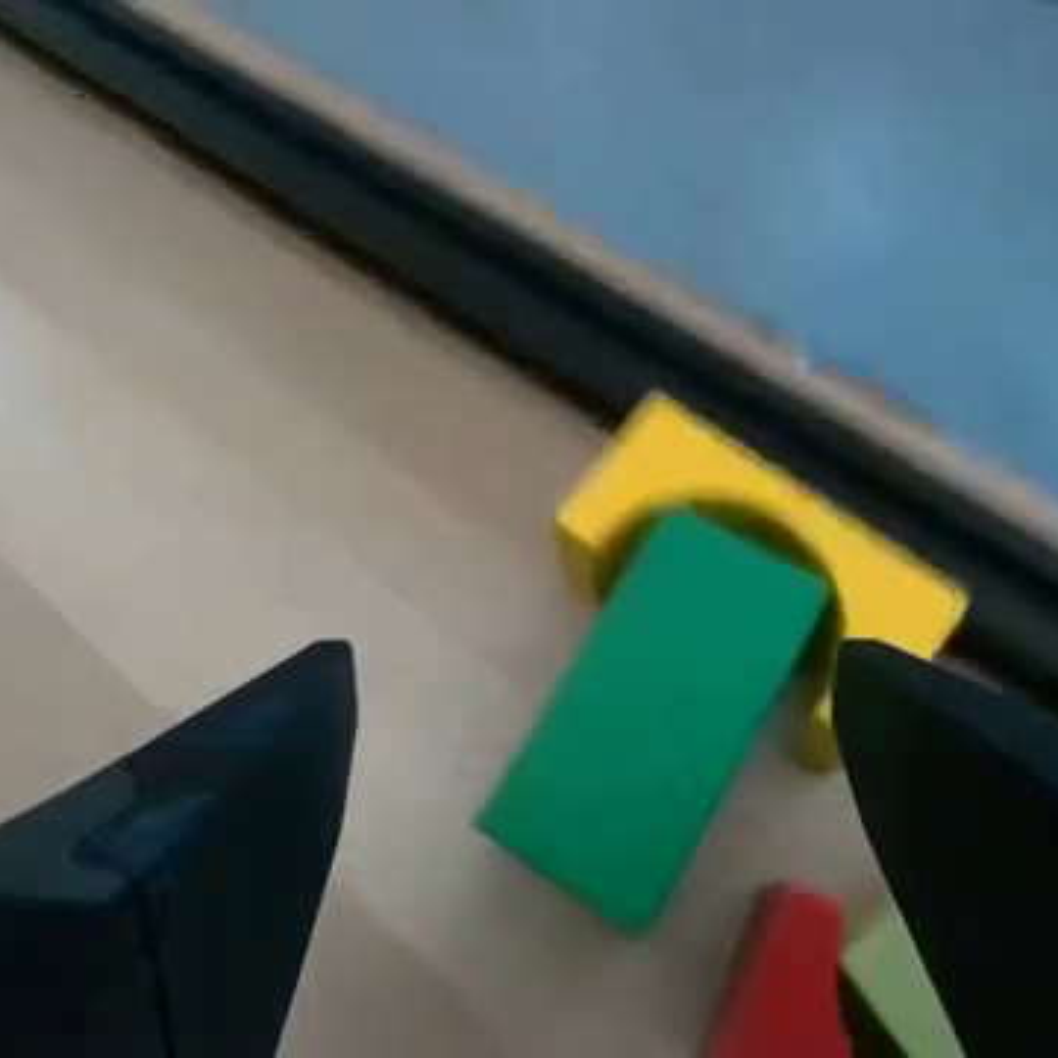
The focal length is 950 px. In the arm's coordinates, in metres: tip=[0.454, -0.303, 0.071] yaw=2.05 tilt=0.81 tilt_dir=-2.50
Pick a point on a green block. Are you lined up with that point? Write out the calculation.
Green block: at (615, 780)
Going straight down, the gripper lands at: (615, 751)
Error right in the image ≈ 0.000 m
Error up in the image ≈ -0.004 m
Image right, in the arm's axes = (cos(yaw), sin(yaw)) = (cos(2.05), sin(2.05)) = (-0.461, 0.887)
Image up, in the arm's axes = (-sin(yaw), cos(yaw)) = (-0.887, -0.461)
Move = error right * image right + error up * image up = 0.000 * (-0.461, 0.887) + (-0.004) * (-0.887, -0.461) = (0.004, 0.002) m
New position = tip + move = (0.454, -0.303) + (0.004, 0.002) = (0.458, -0.301) m
Distance to move = sqrt(0.004^2 + 0.002^2) = 0.004 m
Lined up (within 0.02 m)? 0.004 < 0.02, so yes
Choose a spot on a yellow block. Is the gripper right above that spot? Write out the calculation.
Yellow block: at (674, 465)
Going straight down, the gripper lands at: (615, 751)
Error right in the image ≈ 0.012 m
Error up in the image ≈ 0.048 m
Image right, in the arm's axes = (cos(yaw), sin(yaw)) = (cos(2.05), sin(2.05)) = (-0.461, 0.887)
Image up, in the arm's axes = (-sin(yaw), cos(yaw)) = (-0.887, -0.461)
Move = error right * image right + error up * image up = 0.012 * (-0.461, 0.887) + 0.048 * (-0.887, -0.461) = (-0.048, -0.011) m
New position = tip + move = (0.454, -0.303) + (-0.048, -0.011) = (0.406, -0.314) m
Distance to move = sqrt((-0.048)^2 + (-0.011)^2) = 0.049 m
Lined up (within 0.02 m)? 0.049 >= 0.02, so no
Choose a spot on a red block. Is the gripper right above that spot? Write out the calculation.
Red block: at (780, 1012)
Going straight down, the gripper lands at: (615, 751)
Error right in the image ≈ 0.021 m
Error up in the image ≈ -0.036 m
Image right, in the arm's axes = (cos(yaw), sin(yaw)) = (cos(2.05), sin(2.05)) = (-0.461, 0.887)
Image up, in the arm's axes = (-sin(yaw), cos(yaw)) = (-0.887, -0.461)
Move = error right * image right + error up * image up = 0.021 * (-0.461, 0.887) + (-0.036) * (-0.887, -0.461) = (0.022, 0.035) m
New position = tip + move = (0.454, -0.303) + (0.022, 0.035) = (0.476, -0.268) m
Distance to move = sqrt(0.022^2 + 0.035^2) = 0.041 m
Lined up (within 0.02 m)? 0.041 >= 0.02, so no
